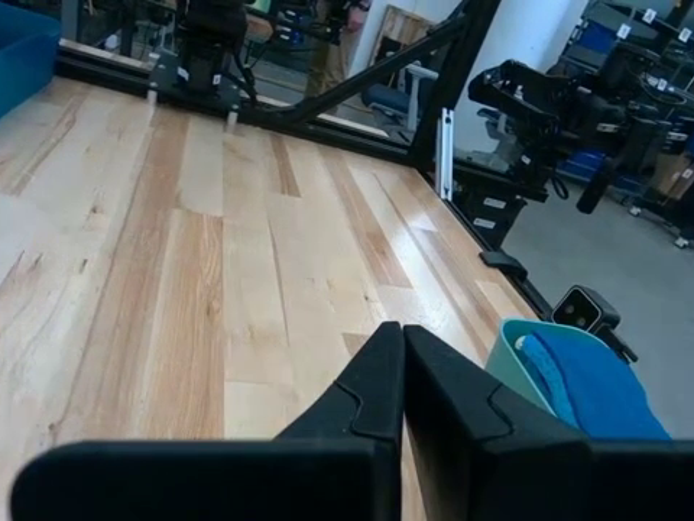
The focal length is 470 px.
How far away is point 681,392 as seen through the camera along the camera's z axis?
2.103 metres

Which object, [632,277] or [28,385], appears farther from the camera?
[632,277]

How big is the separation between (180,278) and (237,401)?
11.9 centimetres

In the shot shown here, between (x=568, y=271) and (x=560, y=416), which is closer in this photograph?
(x=560, y=416)

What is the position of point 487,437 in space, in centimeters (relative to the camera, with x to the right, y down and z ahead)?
(1.7, 2.2, 5.7)

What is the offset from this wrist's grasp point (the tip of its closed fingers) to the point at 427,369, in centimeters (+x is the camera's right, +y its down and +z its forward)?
(0.0, -0.1, -2.9)

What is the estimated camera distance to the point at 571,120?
2.517 ft

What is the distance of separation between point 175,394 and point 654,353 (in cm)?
269.2

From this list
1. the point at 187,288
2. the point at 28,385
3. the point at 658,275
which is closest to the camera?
the point at 28,385

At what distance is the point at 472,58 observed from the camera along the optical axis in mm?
708

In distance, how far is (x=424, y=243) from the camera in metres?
0.553

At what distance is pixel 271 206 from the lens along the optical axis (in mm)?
503

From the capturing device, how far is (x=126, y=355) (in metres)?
0.277

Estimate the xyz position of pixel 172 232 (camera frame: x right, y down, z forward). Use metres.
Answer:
(-0.147, -0.024, 0.400)

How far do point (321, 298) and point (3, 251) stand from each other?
0.731 feet

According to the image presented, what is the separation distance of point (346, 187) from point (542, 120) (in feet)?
1.306

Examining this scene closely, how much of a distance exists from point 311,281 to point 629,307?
2.915 m

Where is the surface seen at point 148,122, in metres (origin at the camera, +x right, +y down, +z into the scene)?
(-0.245, -0.171, 0.586)

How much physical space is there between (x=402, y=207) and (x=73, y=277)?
41.1 cm

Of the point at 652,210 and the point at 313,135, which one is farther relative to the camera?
the point at 652,210

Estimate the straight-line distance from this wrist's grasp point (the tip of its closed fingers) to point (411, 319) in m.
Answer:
0.303

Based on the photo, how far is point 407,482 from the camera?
264mm

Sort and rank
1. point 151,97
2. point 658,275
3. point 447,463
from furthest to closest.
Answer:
1. point 658,275
2. point 151,97
3. point 447,463

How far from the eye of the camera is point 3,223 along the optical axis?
1.108 ft

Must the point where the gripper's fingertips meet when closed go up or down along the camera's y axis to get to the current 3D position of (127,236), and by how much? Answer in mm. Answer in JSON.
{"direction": "up", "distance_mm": 39}

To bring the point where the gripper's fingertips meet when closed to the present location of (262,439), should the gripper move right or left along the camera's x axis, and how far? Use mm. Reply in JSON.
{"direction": "left", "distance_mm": 60}

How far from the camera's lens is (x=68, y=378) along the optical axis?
0.251 m
